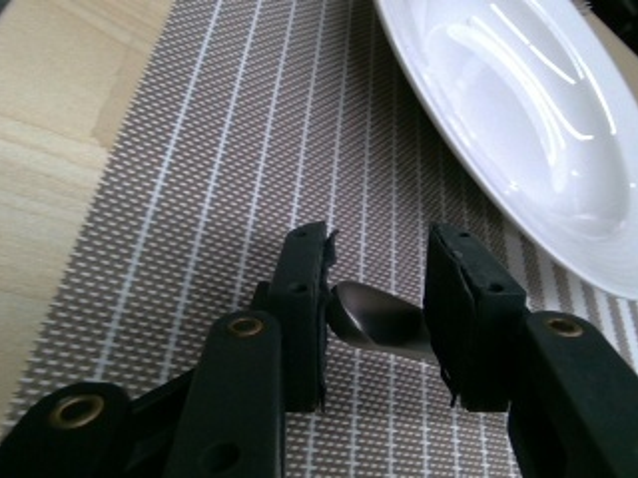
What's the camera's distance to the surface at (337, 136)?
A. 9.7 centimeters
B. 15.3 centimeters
B. 15.3 centimeters
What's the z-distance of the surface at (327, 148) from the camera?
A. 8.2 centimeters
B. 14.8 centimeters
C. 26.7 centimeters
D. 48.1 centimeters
B. 14.8 centimeters
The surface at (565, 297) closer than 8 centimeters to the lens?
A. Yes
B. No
B. No
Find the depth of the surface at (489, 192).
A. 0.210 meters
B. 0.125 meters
B. 0.125 meters
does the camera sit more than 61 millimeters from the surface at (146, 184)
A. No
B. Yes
B. Yes
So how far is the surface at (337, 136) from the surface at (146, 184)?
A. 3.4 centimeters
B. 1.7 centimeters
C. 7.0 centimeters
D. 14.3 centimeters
C. 7.0 centimeters
